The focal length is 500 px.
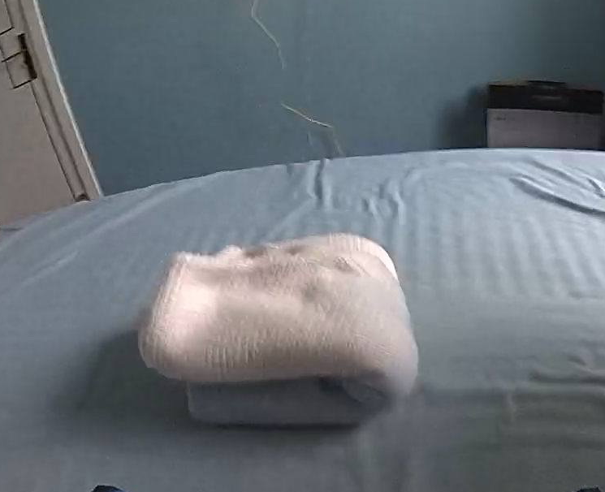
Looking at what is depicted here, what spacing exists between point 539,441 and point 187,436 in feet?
1.18

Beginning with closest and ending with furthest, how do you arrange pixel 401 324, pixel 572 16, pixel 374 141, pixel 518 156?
pixel 401 324
pixel 518 156
pixel 572 16
pixel 374 141

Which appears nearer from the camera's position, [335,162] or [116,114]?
[335,162]

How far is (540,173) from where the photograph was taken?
0.84 meters

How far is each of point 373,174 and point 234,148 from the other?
109.8 centimetres

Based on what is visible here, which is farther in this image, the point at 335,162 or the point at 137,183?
the point at 137,183

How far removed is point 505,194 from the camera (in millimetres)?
799

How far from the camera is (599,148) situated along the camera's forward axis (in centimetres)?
151.4

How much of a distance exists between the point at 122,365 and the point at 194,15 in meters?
1.47

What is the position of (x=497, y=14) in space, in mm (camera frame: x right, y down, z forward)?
(632, -832, 1500)

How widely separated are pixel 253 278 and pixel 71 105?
6.093 ft

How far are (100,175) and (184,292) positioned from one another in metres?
1.87

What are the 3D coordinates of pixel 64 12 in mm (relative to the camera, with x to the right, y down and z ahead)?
(-961, -986, 1702)

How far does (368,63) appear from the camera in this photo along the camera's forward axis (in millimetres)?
1685

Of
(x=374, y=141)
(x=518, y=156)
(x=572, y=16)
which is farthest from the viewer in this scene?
(x=374, y=141)

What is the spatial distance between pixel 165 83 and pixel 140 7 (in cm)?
32.8

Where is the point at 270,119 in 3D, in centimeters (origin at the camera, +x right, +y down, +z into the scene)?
(-12.7, -48.1, 184.7)

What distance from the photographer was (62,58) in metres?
1.81

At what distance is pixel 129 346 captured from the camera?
2.098ft

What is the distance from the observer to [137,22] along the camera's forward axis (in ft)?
5.59

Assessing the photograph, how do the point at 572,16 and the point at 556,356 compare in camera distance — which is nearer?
the point at 556,356

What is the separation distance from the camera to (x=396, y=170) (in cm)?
93.4

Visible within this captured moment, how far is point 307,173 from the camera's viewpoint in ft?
3.26
